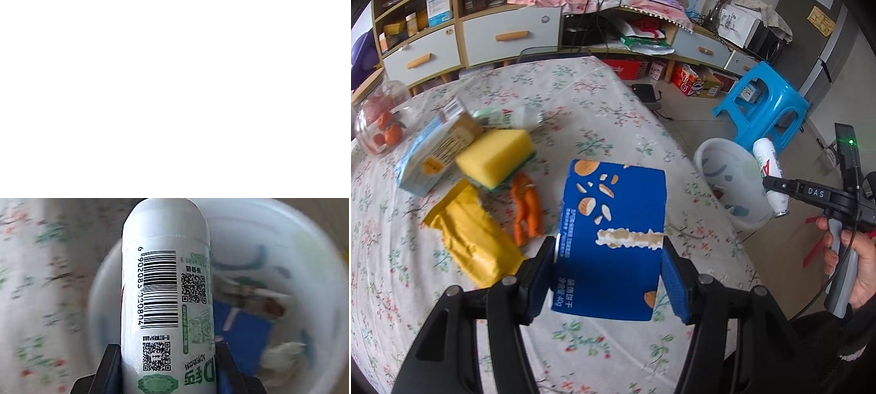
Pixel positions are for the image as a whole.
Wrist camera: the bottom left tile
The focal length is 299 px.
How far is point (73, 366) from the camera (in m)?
0.186
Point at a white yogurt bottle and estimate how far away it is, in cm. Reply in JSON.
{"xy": [167, 304], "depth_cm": 10.5}
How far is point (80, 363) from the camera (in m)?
0.189
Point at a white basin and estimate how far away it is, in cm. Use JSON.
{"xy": [327, 275], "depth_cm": 18.6}
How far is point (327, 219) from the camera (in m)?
0.533
